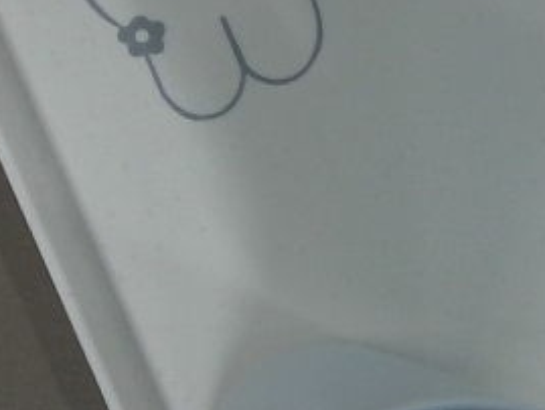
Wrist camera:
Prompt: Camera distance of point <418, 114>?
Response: 22.8 cm

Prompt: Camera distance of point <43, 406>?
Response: 22.1 cm

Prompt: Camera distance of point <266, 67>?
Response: 22.1 cm

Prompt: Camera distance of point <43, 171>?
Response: 21.2 cm

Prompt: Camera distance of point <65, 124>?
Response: 21.4 cm

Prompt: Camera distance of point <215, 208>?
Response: 22.2 cm

